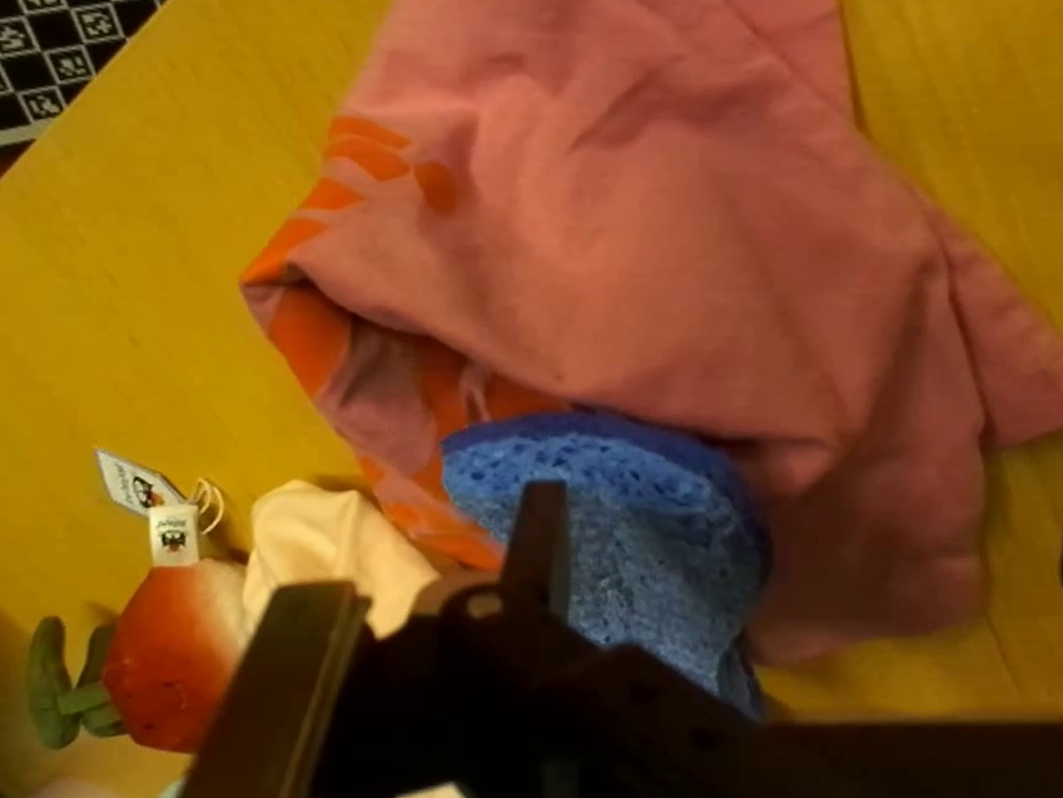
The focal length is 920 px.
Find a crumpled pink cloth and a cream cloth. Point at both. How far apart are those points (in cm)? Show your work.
Crumpled pink cloth: pixel (632, 242), depth ≈ 20.1 cm
Cream cloth: pixel (326, 541), depth ≈ 30.0 cm
Gap across the image ≈ 13.0 cm
Depth gap = 30.0 - 20.1 = 9.9 cm
Total distance = sqrt(gap across the image^2 + depth gap^2) = sqrt(13.0^2 + 9.9^2) = 16.3 cm
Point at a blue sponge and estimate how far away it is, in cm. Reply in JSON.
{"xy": [660, 554], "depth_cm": 19.6}
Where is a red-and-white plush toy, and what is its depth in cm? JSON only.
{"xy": [178, 654], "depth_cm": 36.5}
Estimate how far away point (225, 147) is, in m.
0.293
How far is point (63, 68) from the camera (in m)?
0.477
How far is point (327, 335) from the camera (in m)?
0.197
